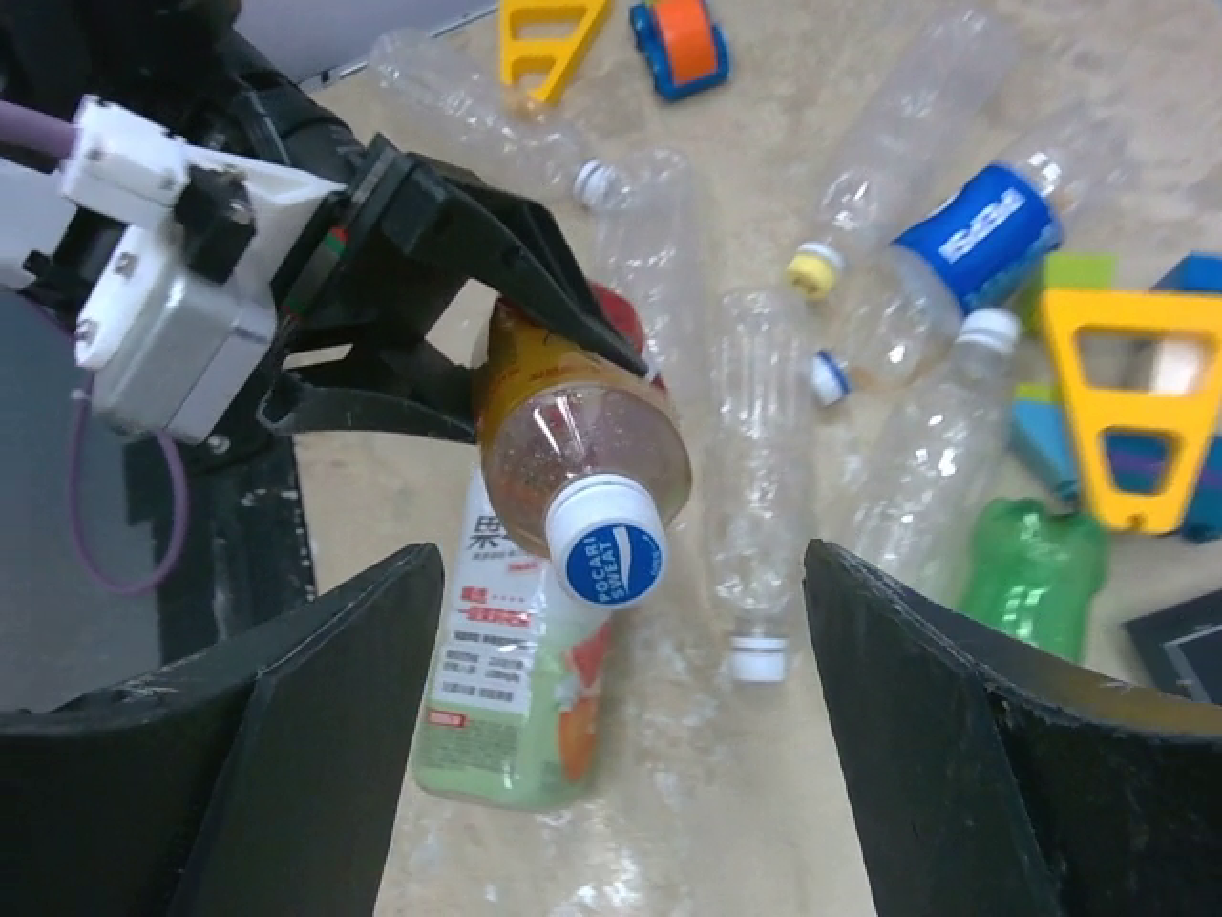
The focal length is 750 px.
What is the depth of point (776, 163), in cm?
52.4
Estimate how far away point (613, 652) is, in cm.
43.6
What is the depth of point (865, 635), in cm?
10.9
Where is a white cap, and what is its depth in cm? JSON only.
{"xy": [604, 533], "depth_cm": 18.4}
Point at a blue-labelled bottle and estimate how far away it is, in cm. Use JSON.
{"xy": [965, 258], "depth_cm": 41.8}
